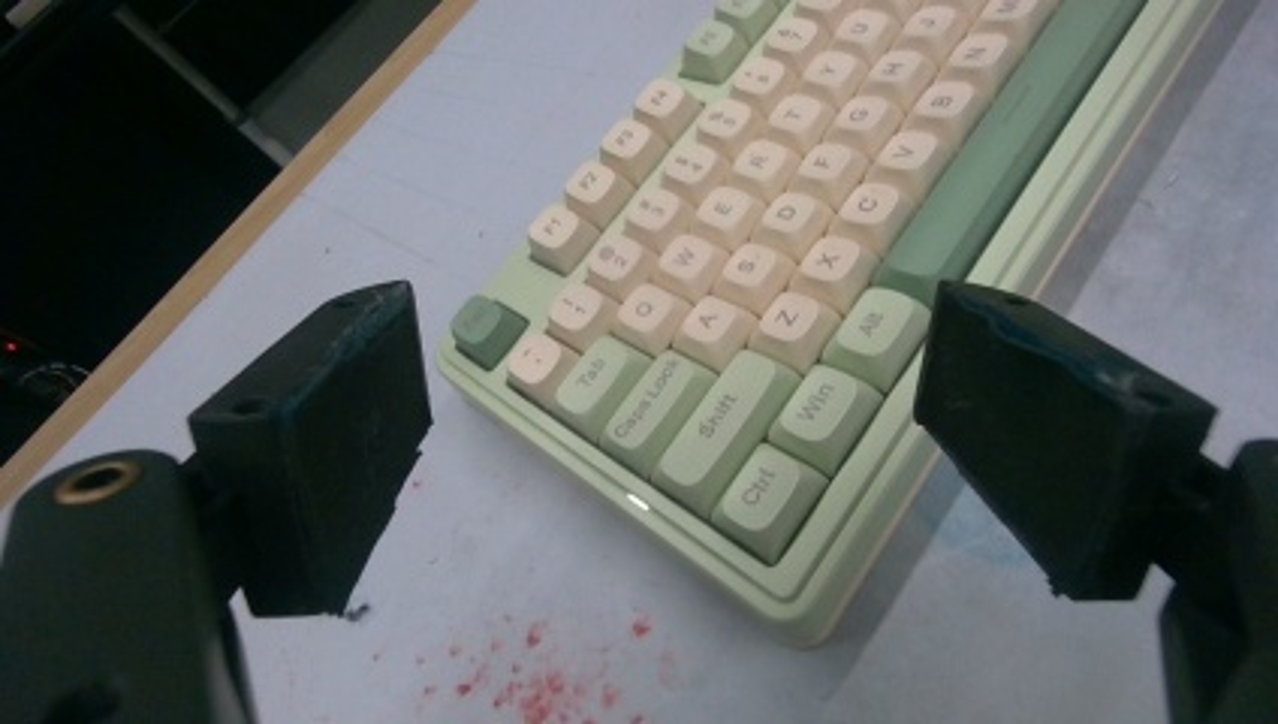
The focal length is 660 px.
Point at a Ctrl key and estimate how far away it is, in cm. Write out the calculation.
Location: (779, 487)
Edge pixels: (742, 541), (794, 460)
Size in pixels = √((794 - 742)² + (541 - 460)²) = 96 px
Physical size ≈ 2.1 cm
Distance = focal length · physical size / size in pixels = 660 · 2.1 / 96 = 14.4 cm
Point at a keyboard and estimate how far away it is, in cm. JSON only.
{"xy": [866, 146], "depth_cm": 18.1}
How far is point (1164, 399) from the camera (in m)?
0.07
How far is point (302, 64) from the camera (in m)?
1.48
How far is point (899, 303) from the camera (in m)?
0.15
